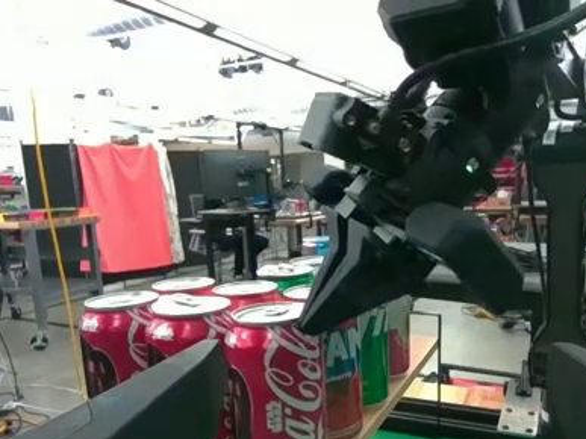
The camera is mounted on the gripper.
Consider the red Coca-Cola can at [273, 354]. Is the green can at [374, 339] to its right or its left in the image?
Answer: right
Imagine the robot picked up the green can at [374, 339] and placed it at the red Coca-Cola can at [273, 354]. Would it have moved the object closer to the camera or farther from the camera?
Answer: closer
